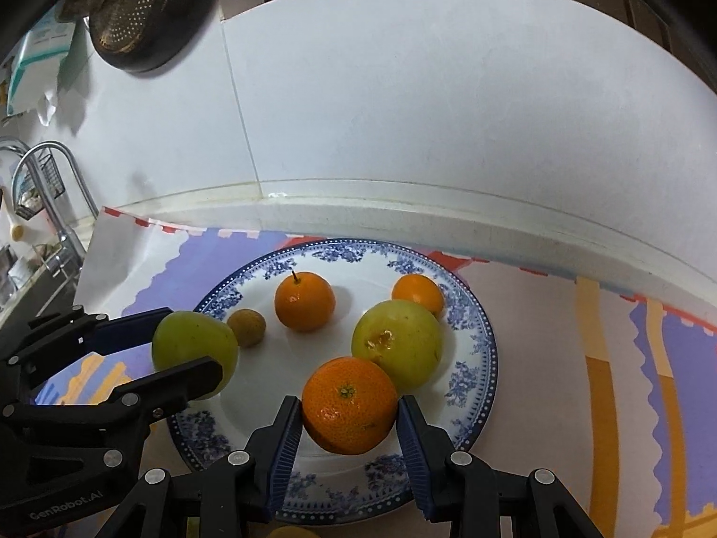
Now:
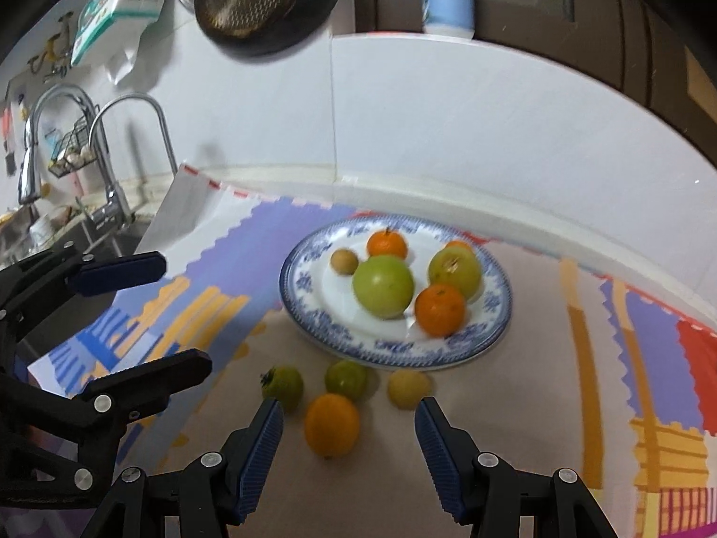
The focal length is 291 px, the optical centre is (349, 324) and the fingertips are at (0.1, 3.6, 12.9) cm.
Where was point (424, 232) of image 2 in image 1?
[373, 258]
